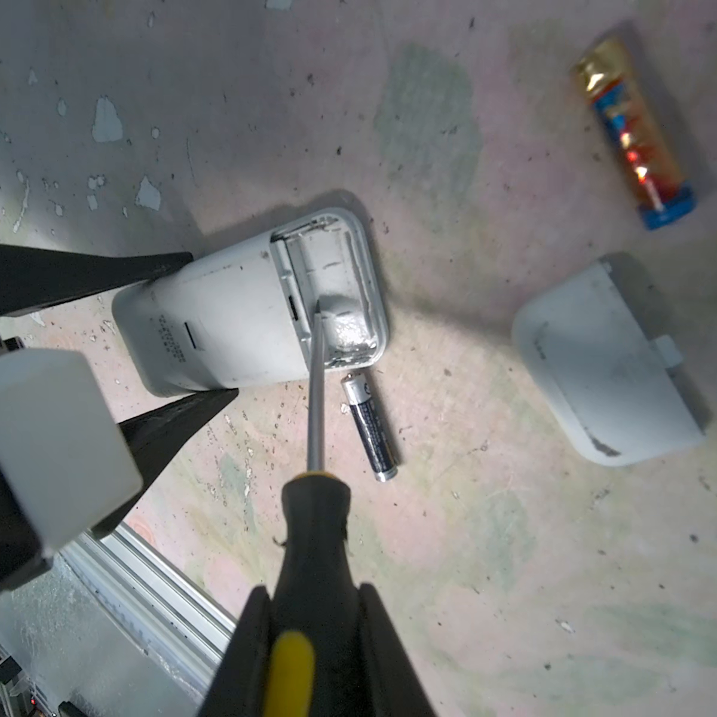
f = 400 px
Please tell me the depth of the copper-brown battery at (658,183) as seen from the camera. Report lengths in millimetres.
99
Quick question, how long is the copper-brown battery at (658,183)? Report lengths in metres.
0.044
